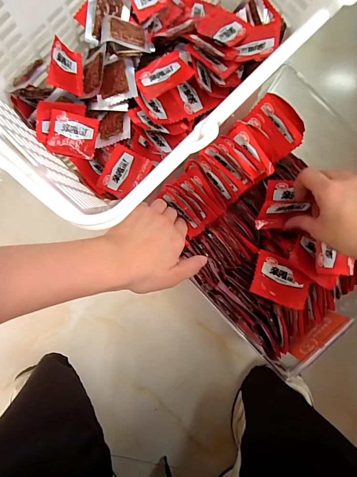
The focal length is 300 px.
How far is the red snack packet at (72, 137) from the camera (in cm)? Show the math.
Edges: (48, 130), (96, 138)
Real span ≈ 7.1 cm
Apparent span = sqrt((96 - 48)^2 + (138 - 130)^2) = 49 px
Distance from the camera = focal length * real span / apparent span = 300 * 7.1 / 49 = 43.5 cm
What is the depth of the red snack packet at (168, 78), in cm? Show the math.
Edges: (138, 90), (188, 63)
Real span ≈ 7.8 cm
Apparent span = sqrt((188 - 138)^2 + (90 - 63)^2) = 57 px
Distance from the camera = focal length * real span / apparent span = 300 * 7.8 / 57 = 41.1 cm
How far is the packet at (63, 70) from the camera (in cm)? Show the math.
Edges: (55, 35), (81, 96)
Real span ≈ 9.2 cm
Apparent span = sqrt((81 - 55)^2 + (96 - 35)^2) = 66 px
Distance from the camera = focal length * real span / apparent span = 300 * 9.2 / 66 = 41.8 cm
